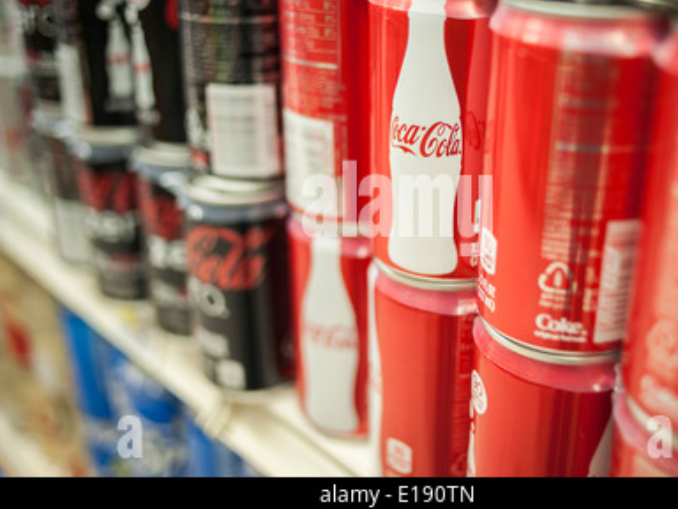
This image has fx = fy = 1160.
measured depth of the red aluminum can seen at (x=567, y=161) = 15.1 inches
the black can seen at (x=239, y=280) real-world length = 4.2 inches
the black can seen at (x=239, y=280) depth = 22.7 inches
